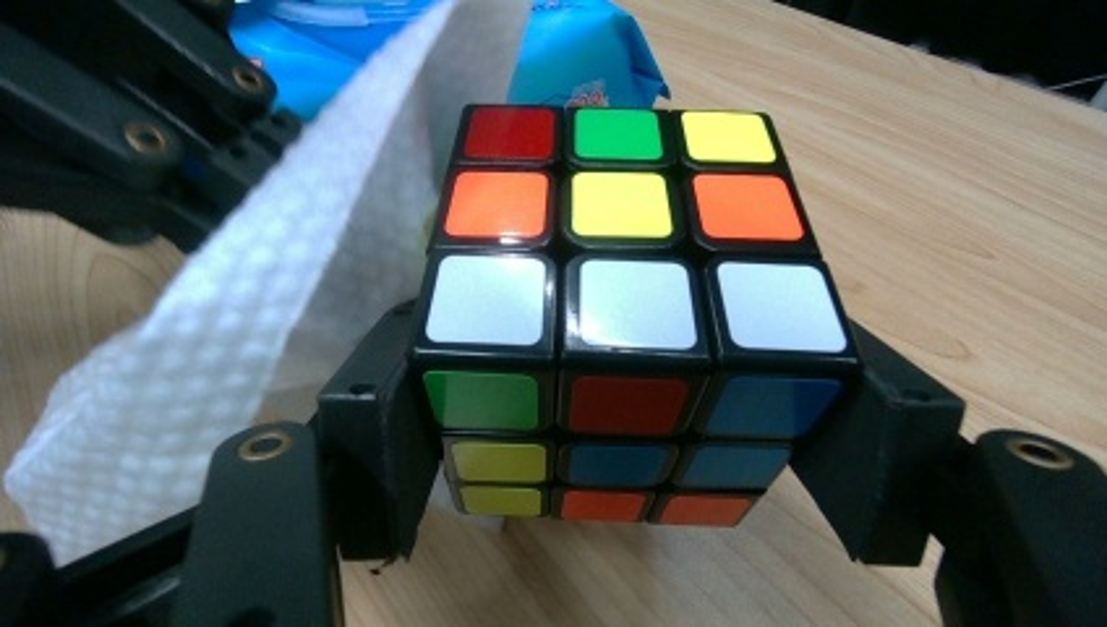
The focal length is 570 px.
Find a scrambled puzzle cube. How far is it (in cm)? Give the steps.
Location: (635, 353)
Edges: (419, 310), (845, 321)
Size in the image = sqrt((845 - 419)^2 + (321 - 310)^2) = 426 px
True size ≈ 5.5 cm
Distance from the camera = focal length * true size / size in the image = 570 * 5.5 / 426 = 7.4 cm
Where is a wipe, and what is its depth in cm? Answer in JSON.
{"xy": [309, 262], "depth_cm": 8.8}
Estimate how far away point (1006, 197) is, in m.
0.266
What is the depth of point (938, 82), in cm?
35.2
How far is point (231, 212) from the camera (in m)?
0.088
